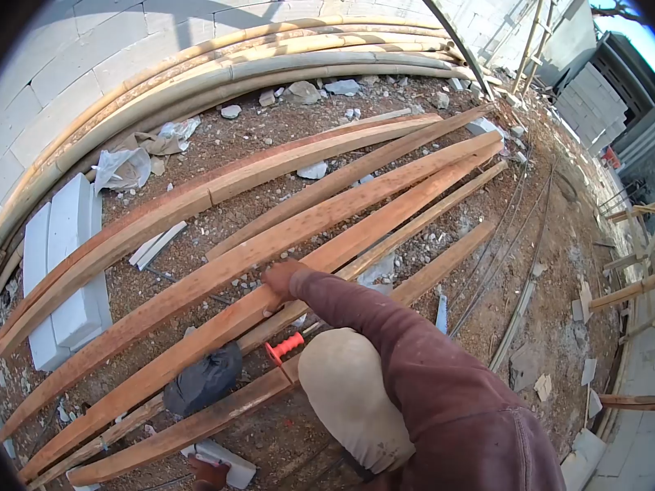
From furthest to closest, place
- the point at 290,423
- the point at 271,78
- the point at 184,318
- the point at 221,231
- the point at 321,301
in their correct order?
1. the point at 271,78
2. the point at 221,231
3. the point at 184,318
4. the point at 290,423
5. the point at 321,301

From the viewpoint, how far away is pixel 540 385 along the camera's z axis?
0.67 metres

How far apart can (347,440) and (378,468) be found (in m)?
0.10

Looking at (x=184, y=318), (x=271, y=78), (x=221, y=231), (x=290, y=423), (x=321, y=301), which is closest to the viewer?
(x=321, y=301)

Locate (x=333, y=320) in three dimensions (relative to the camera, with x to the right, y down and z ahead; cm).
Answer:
(1.0, 12.7, 41.6)

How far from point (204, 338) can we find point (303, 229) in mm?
351

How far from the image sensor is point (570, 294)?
2.958ft

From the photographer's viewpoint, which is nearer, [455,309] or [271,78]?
[455,309]

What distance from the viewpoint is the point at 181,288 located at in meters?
0.51

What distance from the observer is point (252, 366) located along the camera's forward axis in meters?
0.60

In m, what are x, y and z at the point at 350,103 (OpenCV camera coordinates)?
(0.099, -0.681, 1.064)

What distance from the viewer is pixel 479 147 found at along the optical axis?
891mm

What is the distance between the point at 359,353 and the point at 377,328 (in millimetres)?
51

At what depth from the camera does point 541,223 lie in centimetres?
106.0

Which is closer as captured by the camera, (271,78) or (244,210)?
(244,210)

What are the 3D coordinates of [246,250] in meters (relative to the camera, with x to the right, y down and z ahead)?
(-0.189, 0.010, 0.569)

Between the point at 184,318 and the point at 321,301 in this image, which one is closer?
the point at 321,301

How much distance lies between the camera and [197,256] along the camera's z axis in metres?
0.69

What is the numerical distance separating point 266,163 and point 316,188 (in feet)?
0.58

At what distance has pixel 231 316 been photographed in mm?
532

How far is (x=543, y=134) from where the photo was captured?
5.477ft

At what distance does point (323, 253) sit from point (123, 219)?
55.9 centimetres

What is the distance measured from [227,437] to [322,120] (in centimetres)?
117.6
